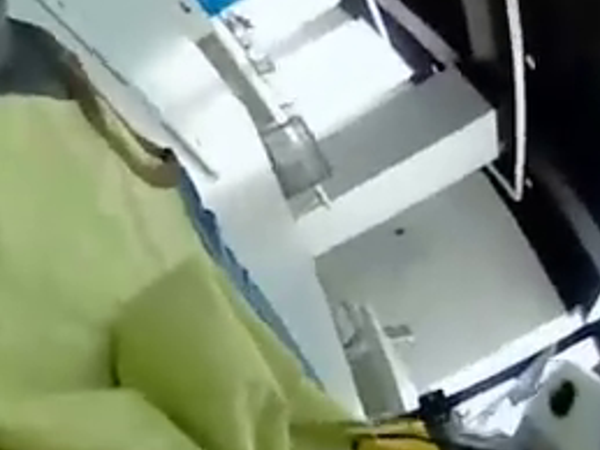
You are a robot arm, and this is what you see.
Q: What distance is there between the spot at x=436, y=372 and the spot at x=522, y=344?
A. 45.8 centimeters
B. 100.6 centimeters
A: B
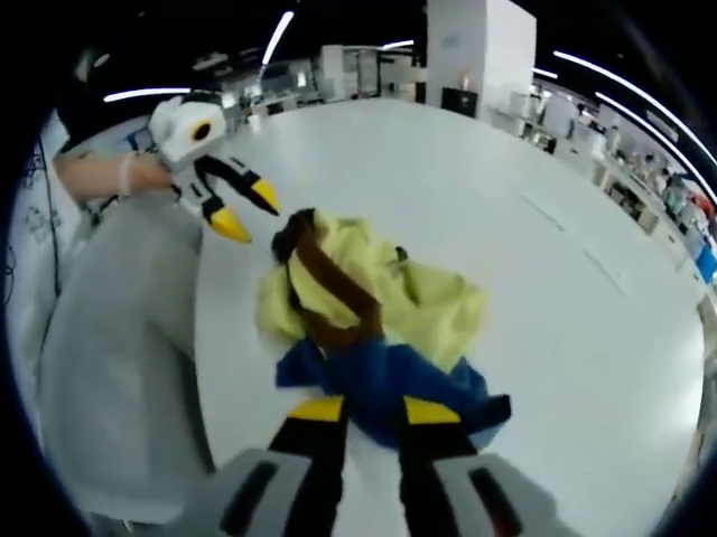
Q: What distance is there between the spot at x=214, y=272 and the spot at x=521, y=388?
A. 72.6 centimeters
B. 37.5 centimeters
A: B
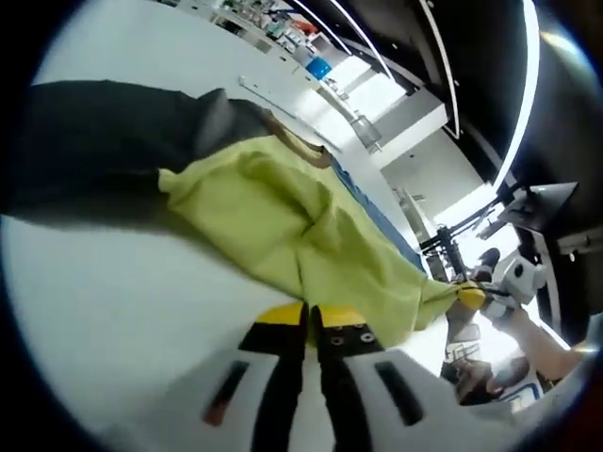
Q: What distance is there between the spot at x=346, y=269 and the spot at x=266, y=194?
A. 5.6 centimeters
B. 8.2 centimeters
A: B
